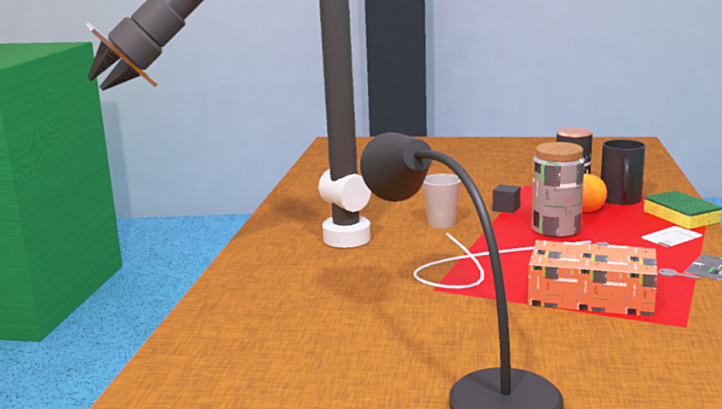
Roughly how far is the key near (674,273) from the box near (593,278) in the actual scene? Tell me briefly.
About 19 centimetres.
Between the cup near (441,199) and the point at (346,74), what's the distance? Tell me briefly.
Somewhere around 28 centimetres.
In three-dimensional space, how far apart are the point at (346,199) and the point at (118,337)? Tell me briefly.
Straight line: 165 centimetres.
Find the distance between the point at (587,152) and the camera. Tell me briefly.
That's 158 centimetres.
